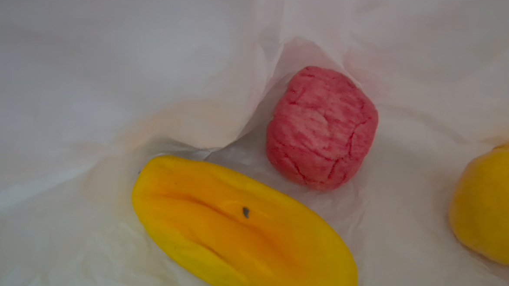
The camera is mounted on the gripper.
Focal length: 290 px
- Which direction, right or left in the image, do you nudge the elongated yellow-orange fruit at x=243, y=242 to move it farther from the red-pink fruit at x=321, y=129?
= left
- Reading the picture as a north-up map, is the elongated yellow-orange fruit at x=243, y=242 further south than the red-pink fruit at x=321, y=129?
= yes
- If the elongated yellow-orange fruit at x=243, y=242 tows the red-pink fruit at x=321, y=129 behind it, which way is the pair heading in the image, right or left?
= left
